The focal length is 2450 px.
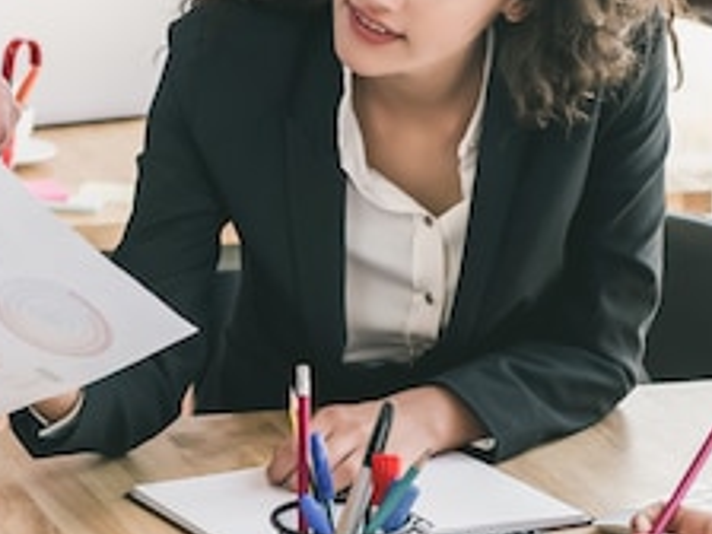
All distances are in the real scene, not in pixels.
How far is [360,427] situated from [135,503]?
0.20 metres

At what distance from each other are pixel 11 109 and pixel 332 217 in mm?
337

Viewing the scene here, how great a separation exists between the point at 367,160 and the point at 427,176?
0.06 metres

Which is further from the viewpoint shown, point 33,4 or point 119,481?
point 33,4

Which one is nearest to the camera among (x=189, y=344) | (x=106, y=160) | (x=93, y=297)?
(x=93, y=297)

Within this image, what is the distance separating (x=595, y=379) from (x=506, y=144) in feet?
0.74

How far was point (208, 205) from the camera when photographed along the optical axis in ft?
7.38

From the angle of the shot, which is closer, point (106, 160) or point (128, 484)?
point (128, 484)

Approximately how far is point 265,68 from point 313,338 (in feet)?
0.83

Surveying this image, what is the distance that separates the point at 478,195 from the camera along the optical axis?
7.28 ft

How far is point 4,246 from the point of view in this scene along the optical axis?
5.67 ft

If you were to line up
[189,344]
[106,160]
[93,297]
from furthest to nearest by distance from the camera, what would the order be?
[106,160] > [189,344] > [93,297]

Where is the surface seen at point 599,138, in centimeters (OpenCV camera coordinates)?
(22, -12, 227)

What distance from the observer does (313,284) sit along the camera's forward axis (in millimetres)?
2231

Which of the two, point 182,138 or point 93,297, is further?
point 182,138

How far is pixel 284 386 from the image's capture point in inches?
91.4

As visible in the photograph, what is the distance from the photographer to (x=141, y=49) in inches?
143

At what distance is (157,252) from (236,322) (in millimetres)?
141

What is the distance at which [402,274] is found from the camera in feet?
7.44

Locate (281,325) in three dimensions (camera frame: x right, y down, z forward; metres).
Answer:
(-0.07, 0.05, 2.30)

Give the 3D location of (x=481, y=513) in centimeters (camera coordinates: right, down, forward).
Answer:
(10, 20, 198)

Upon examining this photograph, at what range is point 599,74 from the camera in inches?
87.9

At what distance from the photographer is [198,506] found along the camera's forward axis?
1.95 meters
